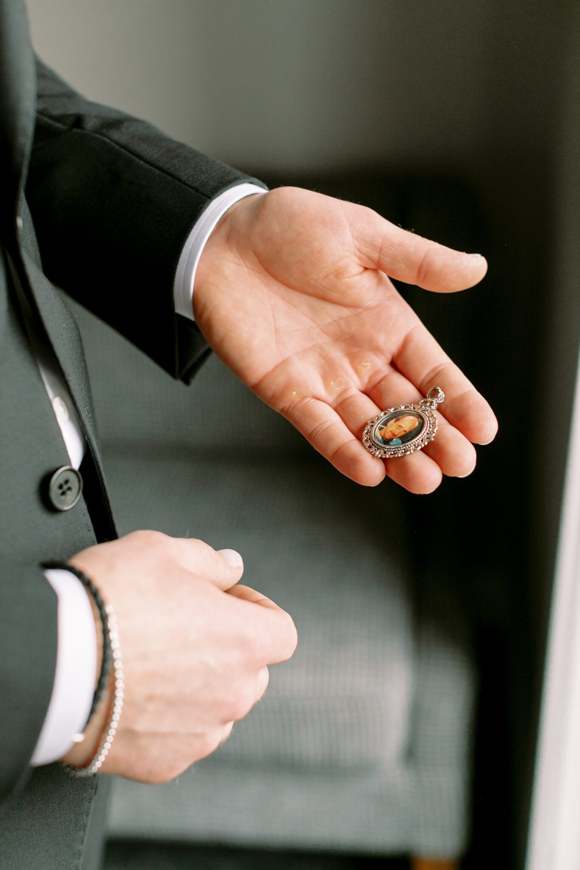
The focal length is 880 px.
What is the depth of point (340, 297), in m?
0.54
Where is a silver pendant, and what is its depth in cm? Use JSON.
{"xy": [403, 427], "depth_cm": 49.3}
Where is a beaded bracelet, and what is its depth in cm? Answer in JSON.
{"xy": [103, 675], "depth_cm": 33.9}
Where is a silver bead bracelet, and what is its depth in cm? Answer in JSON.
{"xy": [112, 709], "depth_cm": 34.4}
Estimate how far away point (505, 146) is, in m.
0.62
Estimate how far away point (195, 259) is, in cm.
53.0
